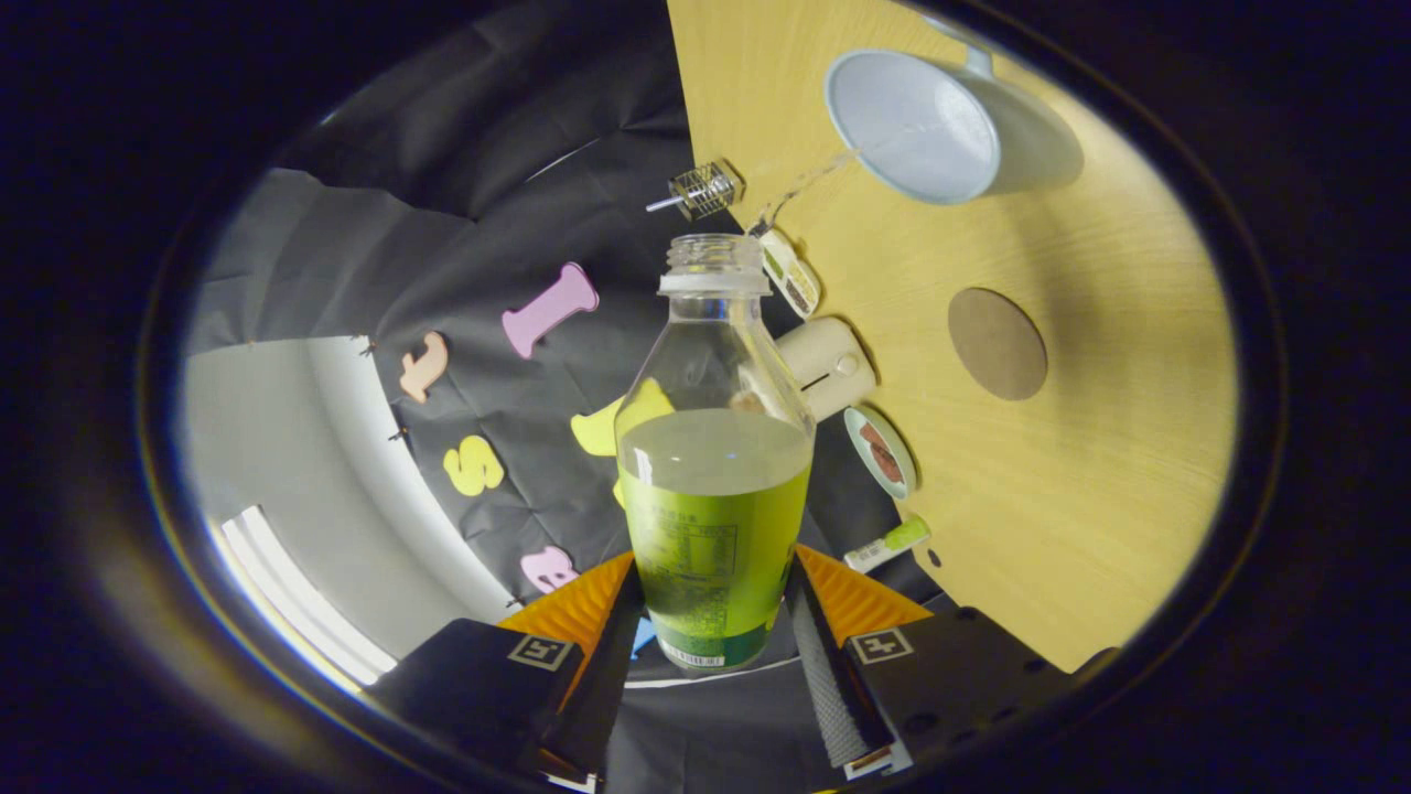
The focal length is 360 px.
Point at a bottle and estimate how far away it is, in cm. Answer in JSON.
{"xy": [712, 426], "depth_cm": 9.2}
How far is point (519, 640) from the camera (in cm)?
6.0
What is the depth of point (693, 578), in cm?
10.0
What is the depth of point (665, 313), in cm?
79.8
